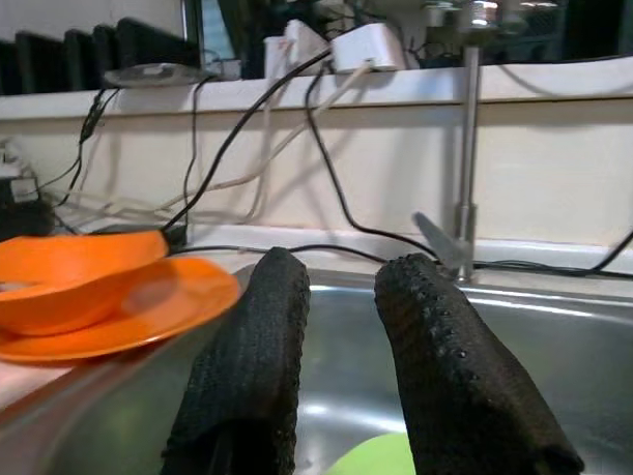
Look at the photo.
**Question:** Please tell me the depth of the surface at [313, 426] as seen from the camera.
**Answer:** 48.7 cm

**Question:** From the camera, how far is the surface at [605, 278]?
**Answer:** 45.4 cm

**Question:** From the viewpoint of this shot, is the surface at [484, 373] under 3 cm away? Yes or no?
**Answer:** No

